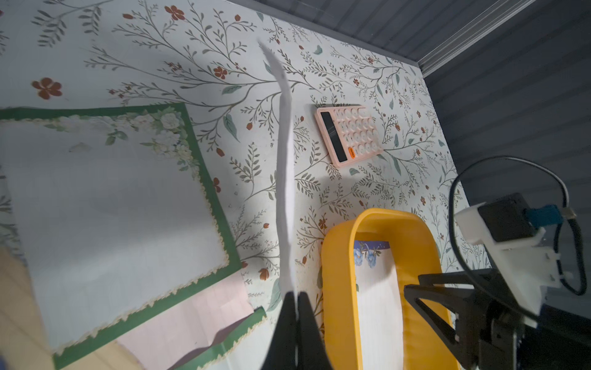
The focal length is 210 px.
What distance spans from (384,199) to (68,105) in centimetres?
39.4

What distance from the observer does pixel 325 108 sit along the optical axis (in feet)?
1.001

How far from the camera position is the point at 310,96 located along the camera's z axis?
317mm

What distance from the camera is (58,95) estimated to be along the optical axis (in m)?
0.165

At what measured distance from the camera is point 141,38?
8.20 inches

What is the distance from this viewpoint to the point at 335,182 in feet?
0.992

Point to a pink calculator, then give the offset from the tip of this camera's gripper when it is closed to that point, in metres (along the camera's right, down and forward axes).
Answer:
(348, 134), offset (0.083, -0.122, 0.223)

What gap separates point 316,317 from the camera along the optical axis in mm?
236

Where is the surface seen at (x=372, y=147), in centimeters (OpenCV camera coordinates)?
(13.2, -5.9, 35.1)

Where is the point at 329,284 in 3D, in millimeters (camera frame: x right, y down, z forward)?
(38, 101, 225)

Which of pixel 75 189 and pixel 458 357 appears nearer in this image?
pixel 75 189

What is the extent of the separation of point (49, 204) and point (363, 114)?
38.7cm

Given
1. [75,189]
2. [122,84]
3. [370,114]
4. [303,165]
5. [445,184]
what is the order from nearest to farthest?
[75,189], [122,84], [303,165], [370,114], [445,184]

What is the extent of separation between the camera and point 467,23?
52.6 centimetres

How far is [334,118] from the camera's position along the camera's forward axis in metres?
0.311

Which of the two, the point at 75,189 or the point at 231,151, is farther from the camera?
the point at 231,151

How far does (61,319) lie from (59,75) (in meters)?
0.174

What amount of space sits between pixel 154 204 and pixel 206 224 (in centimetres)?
4.6
